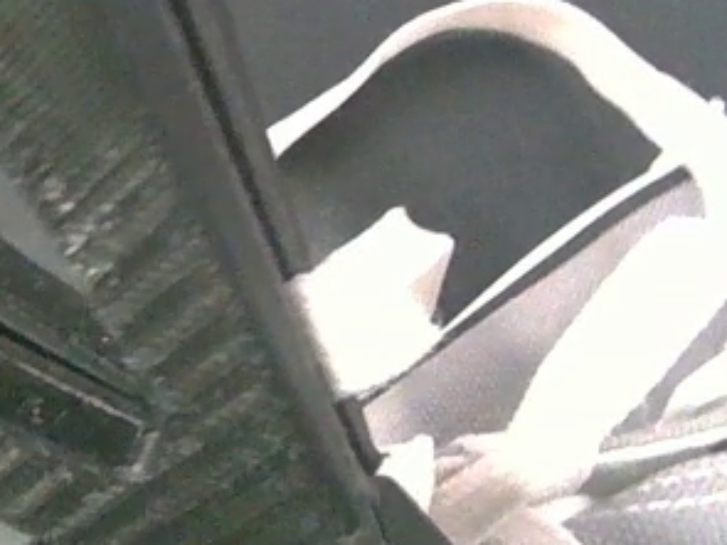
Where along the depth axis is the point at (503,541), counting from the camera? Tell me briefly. Depth: 4.0 inches.
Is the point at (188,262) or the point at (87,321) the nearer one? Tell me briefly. The point at (188,262).
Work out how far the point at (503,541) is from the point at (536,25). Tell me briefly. About 4.7 inches, straight-line.
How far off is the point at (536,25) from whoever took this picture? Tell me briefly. About 7.6 inches.
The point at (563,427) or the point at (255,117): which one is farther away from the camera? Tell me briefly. Probably the point at (563,427).
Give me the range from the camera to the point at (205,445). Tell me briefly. Around 2.6 inches.
